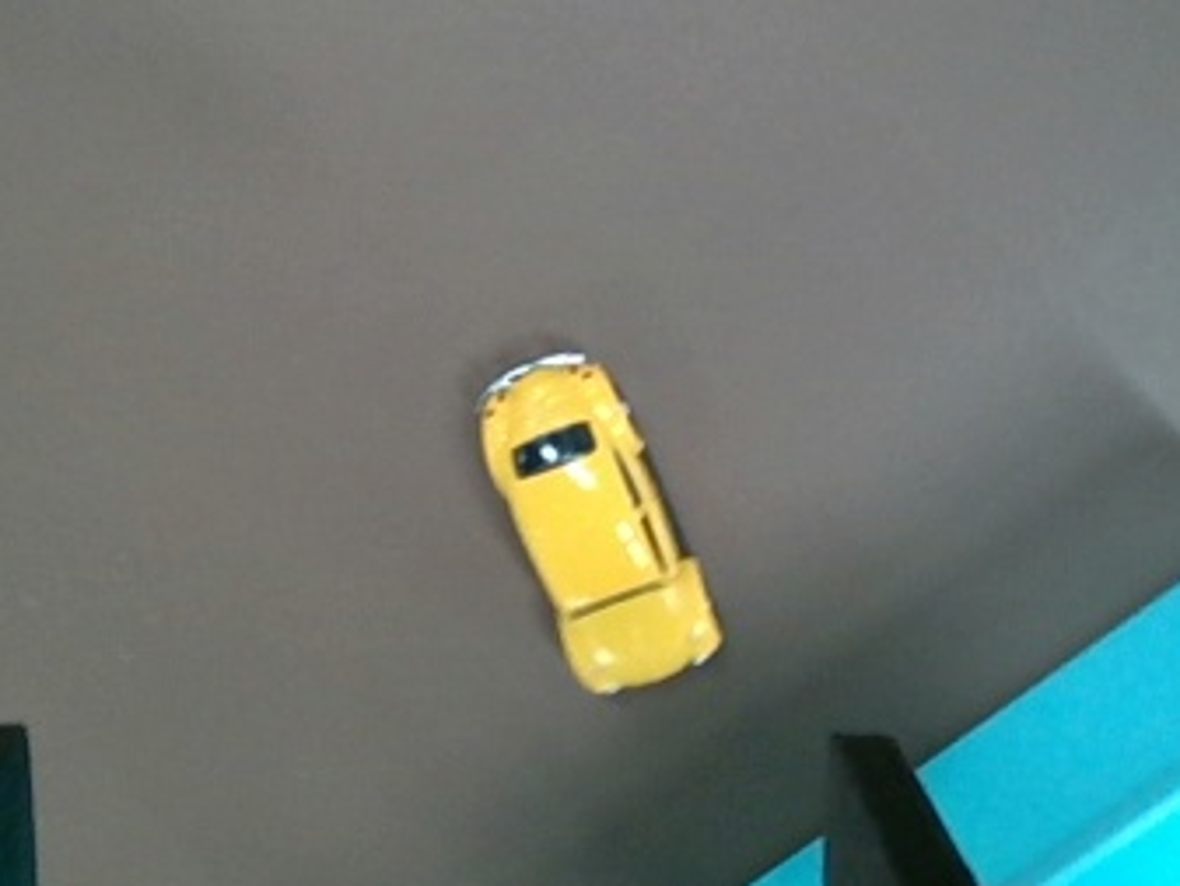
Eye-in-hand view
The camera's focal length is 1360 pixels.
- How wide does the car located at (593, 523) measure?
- 4.6 cm
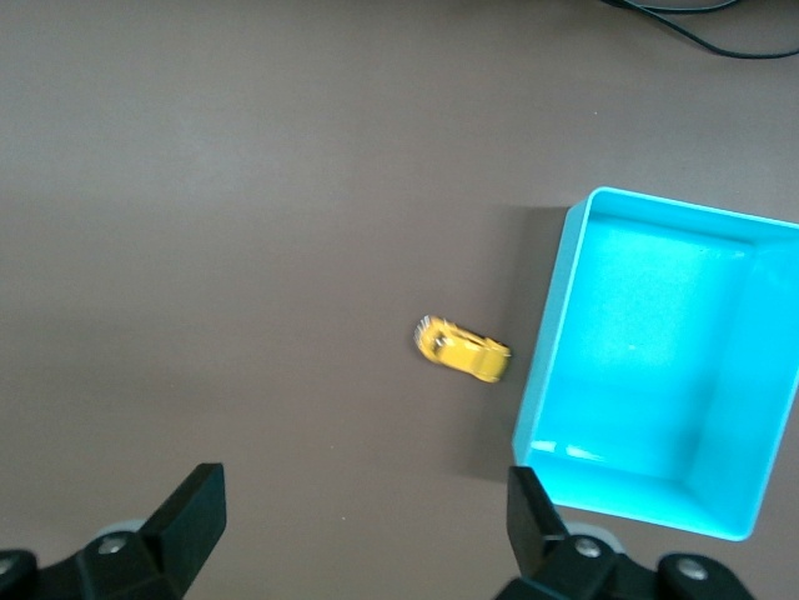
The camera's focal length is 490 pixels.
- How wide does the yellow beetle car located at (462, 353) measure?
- 4.5 cm
